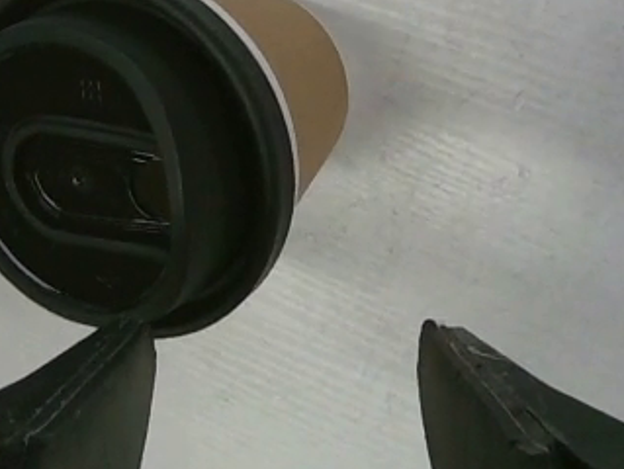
Operator: What's the depth to the point at (462, 305)? (Unit: inches) Reply in plain English.
Robot: It's 10.5 inches away.
Operator: Which of the point at (435, 380) or the cup at (135, 159) is the shorter distance from the camera? Reply in plain English.
Robot: The point at (435, 380) is the nearer one.
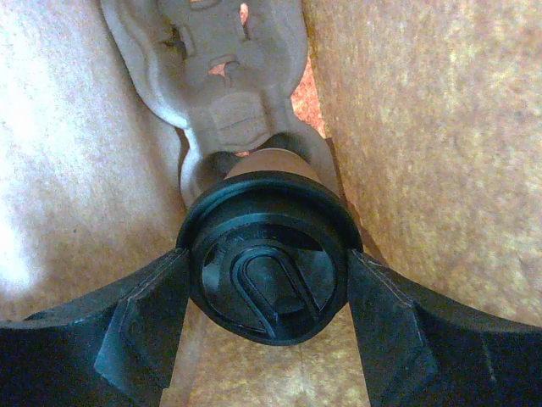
Operator: What's the depth to the takeout coffee at (269, 246)? (Unit: inches) Reply in plain English.
Robot: It's 5.2 inches away.
Operator: Which of the point at (239, 326) or the point at (172, 271) is the shorter distance from the camera? Reply in plain English.
Robot: The point at (172, 271) is the nearer one.
